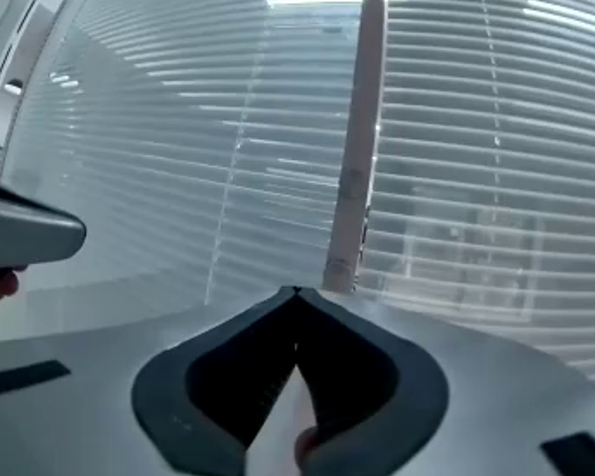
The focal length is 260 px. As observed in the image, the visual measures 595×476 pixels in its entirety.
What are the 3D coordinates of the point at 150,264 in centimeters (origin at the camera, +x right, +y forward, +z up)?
(-21.0, 35.9, -4.7)

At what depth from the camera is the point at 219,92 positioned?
316 mm

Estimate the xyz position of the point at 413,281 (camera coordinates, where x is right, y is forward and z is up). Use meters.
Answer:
(0.113, 0.254, -0.047)

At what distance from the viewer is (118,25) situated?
38.6cm

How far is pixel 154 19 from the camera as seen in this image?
0.354 meters

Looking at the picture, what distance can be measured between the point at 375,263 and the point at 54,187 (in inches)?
25.35

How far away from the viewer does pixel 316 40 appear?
26.9 cm

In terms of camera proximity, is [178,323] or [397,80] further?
[178,323]

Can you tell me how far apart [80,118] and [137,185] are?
274 mm

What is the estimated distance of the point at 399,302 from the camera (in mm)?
259

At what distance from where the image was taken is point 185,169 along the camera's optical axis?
33.6 cm

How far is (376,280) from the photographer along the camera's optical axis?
0.866 ft

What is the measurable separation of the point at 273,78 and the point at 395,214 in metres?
0.228

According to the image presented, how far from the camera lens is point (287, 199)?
294mm

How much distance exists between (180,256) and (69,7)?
37.99 inches

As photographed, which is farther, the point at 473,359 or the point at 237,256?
the point at 237,256

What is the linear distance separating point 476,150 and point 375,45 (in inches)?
6.54

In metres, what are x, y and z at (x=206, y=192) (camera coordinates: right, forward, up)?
(-0.120, 0.327, 0.056)

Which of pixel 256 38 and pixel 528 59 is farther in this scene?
pixel 256 38

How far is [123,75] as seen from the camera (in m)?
0.377

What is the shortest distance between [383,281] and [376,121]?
16.6 centimetres
